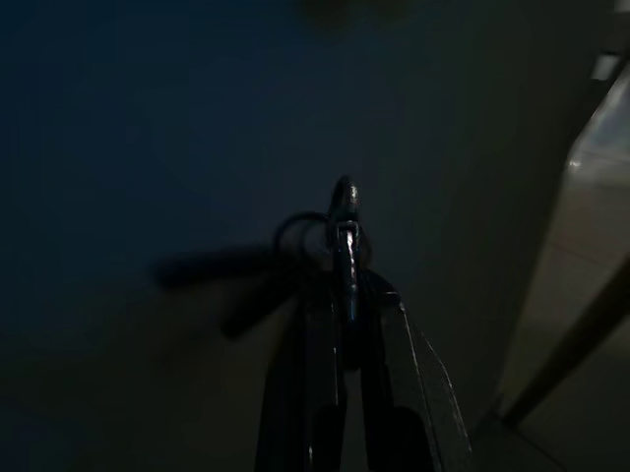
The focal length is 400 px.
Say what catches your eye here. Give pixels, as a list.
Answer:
- key ring (306,235)

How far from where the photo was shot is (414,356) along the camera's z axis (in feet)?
0.252

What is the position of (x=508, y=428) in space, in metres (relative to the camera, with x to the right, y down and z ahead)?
(0.409, 0.401, 0.833)

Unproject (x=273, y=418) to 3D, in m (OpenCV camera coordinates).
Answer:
(-0.008, 0.031, 0.069)

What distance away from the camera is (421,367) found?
0.075 metres

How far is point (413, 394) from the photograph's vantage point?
2.72 inches

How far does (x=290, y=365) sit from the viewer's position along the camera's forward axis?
7.5 centimetres

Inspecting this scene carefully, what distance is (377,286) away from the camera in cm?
9.5

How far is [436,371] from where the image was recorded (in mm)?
76

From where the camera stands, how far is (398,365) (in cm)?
7.4

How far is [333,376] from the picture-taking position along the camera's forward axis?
0.073 m
